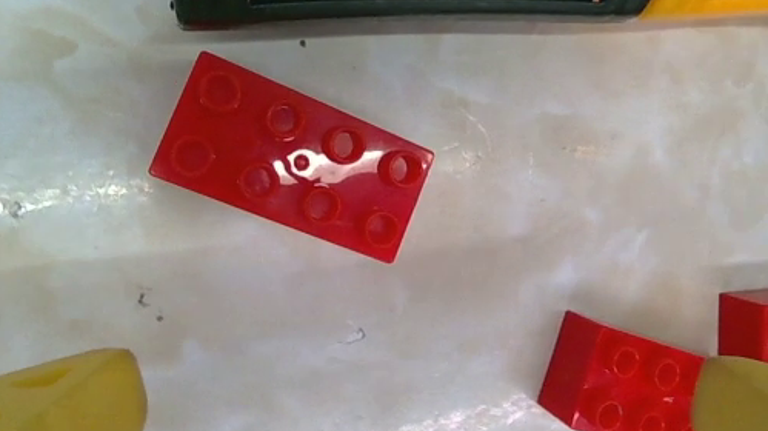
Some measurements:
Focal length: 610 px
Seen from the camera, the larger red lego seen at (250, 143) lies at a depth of 14 centimeters.
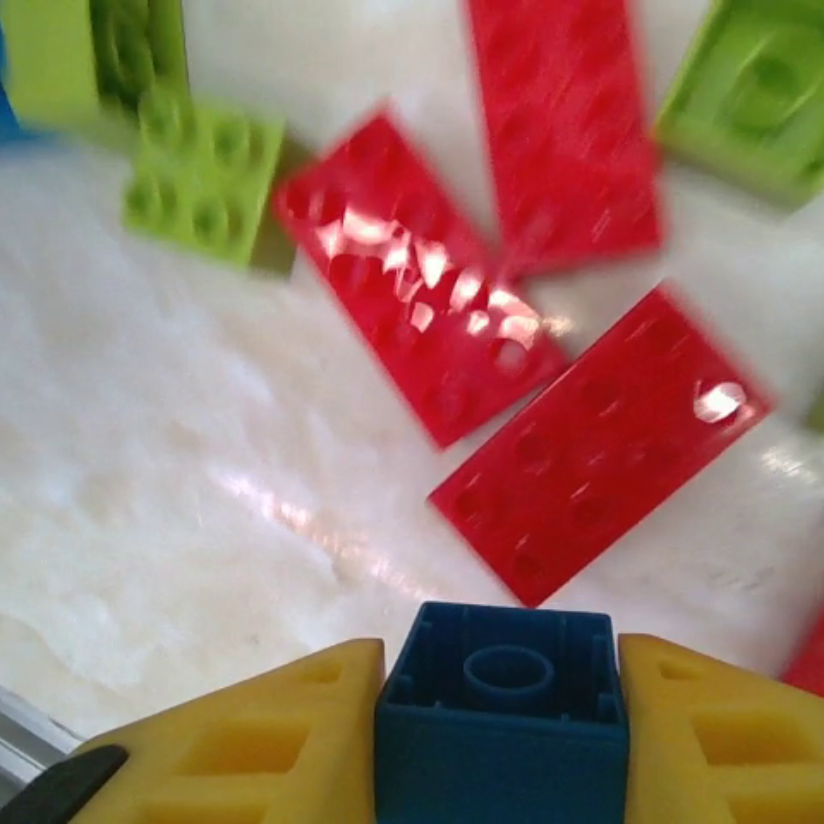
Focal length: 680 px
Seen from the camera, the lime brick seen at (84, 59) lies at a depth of 13 centimeters.
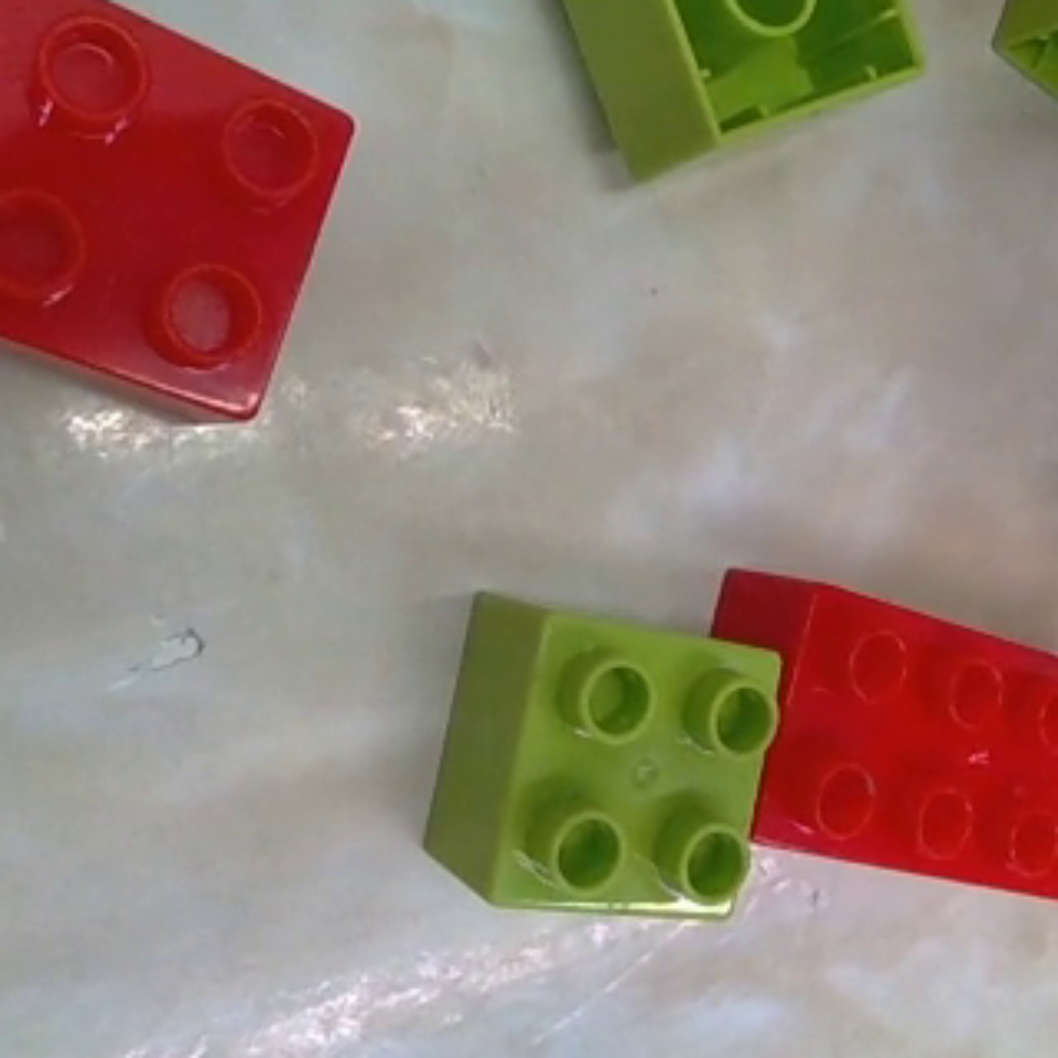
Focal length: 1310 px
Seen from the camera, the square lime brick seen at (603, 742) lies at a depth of 14 centimeters.
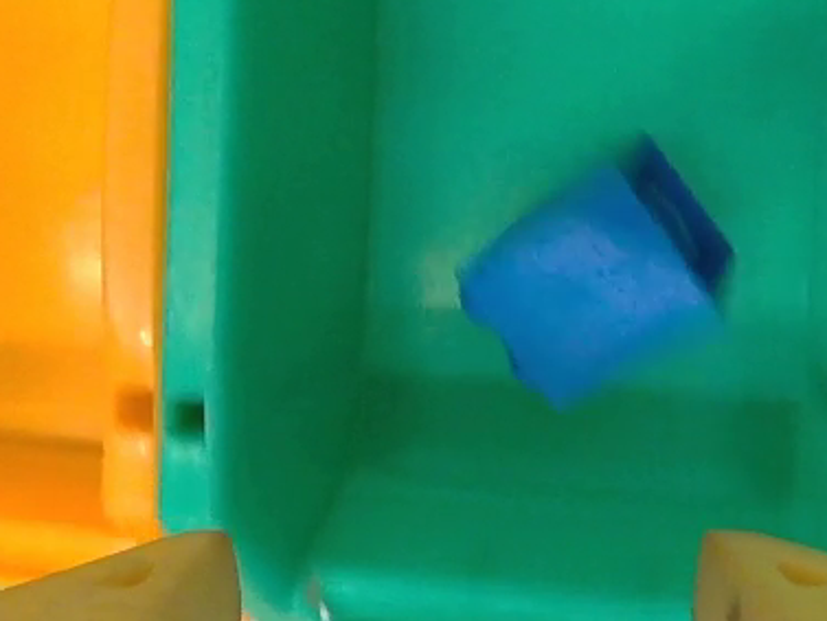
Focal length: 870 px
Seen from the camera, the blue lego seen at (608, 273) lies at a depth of 16 centimeters.
